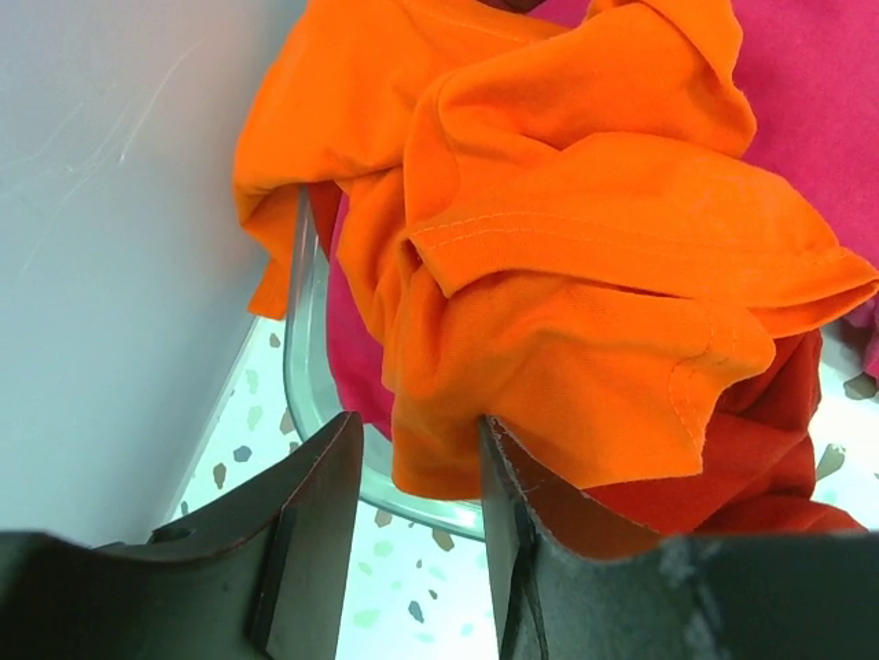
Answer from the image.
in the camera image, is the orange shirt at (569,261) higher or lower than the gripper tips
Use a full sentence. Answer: In the camera image, the orange shirt at (569,261) appears higher than the gripper tips.
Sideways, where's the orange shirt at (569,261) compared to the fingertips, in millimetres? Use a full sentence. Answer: In the left-right direction, the orange shirt at (569,261) is displaced from the claw by 39 mm right.
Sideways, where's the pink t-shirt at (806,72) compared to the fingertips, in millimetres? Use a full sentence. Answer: In the left-right direction, the pink t-shirt at (806,72) is displaced from the claw by 145 mm right.
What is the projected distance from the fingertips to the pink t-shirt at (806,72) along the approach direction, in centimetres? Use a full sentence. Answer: Moving straight along its axis, the tool tip reaches the level of the pink t-shirt at (806,72) after 12.5 cm.
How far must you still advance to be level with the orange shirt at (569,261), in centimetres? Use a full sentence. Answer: The fingertips would come level with the orange shirt at (569,261) after a forward move of 2.5 cm.
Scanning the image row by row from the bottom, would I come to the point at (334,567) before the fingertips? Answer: Yes.
